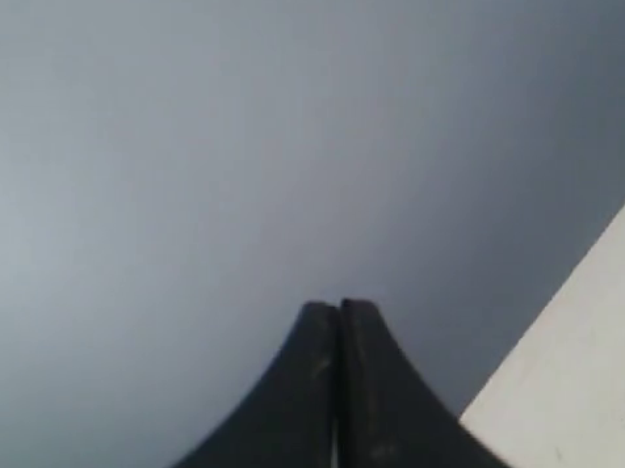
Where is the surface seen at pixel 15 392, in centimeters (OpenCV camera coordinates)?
(-40.3, 21.3, 93.4)

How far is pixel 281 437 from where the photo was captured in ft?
0.25

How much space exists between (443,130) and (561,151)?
16.5cm

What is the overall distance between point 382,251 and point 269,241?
0.16m

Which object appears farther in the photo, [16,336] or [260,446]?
[16,336]

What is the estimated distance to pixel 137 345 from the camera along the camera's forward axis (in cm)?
92.0

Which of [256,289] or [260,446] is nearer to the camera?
[260,446]

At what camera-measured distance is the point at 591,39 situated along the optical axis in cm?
85.1

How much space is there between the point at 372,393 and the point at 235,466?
23 mm

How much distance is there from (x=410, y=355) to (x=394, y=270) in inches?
4.85

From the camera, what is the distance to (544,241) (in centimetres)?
88.7

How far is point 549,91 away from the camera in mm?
862

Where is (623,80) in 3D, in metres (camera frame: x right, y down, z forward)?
(0.425, -0.209, 0.857)

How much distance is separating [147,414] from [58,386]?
0.13 m

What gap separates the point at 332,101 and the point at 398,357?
2.604 feet

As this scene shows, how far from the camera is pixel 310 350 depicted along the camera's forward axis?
0.319 ft

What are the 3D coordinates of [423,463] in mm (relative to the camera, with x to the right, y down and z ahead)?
(12, 24, 70)

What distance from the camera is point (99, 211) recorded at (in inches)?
34.64

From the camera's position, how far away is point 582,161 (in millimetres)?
872

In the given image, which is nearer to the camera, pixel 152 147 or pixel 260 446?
pixel 260 446

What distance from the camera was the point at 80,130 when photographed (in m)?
0.85
